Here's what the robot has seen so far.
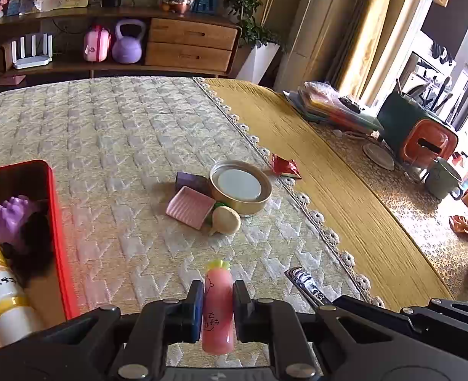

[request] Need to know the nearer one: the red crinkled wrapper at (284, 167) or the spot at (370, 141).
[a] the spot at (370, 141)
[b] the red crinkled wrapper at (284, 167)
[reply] b
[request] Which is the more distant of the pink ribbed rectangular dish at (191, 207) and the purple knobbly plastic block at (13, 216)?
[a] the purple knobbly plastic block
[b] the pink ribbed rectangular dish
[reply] b
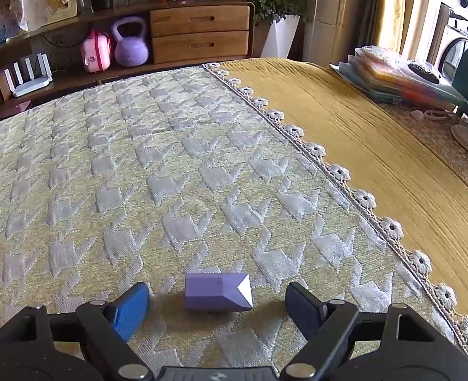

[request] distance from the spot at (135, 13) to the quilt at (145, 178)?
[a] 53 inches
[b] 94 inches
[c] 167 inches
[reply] a
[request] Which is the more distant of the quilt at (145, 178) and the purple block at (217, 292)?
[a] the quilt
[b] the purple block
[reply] a
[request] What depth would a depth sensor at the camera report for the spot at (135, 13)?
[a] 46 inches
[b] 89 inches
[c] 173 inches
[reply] a
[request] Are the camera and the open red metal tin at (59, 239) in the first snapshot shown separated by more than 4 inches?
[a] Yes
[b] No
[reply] a
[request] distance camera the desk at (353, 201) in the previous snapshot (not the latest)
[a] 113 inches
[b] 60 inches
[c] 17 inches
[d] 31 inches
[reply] c
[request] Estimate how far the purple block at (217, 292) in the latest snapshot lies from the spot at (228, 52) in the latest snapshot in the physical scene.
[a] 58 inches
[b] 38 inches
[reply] a
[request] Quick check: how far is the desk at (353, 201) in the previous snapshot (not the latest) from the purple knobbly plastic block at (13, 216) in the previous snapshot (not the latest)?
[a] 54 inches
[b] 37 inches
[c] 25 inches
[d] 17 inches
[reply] d
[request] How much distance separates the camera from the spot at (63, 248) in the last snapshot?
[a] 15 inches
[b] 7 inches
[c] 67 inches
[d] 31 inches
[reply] b
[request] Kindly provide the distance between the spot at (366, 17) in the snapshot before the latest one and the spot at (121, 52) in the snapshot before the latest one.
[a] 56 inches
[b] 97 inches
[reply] a
